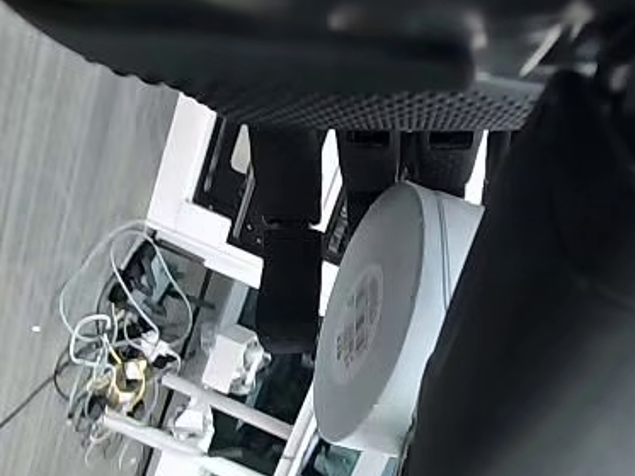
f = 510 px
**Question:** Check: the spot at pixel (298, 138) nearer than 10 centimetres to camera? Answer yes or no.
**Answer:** no

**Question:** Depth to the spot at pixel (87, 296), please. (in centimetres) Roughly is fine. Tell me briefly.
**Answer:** From the lens, the spot at pixel (87, 296) is about 153 centimetres away.

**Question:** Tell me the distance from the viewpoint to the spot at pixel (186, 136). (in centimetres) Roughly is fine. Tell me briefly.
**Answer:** In this image, the depth of the spot at pixel (186, 136) is roughly 163 centimetres.

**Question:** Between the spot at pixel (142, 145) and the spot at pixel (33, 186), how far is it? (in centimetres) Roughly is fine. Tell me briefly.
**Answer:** The distance from the spot at pixel (33, 186) to the spot at pixel (142, 145) is 36 centimetres.

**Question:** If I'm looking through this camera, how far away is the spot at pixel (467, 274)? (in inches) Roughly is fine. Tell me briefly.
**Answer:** The spot at pixel (467, 274) has a depth from the camera of 2 inches.

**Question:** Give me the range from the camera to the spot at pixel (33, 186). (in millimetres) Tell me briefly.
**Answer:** The estimated depth of the spot at pixel (33, 186) from the camera is 1212 millimetres.

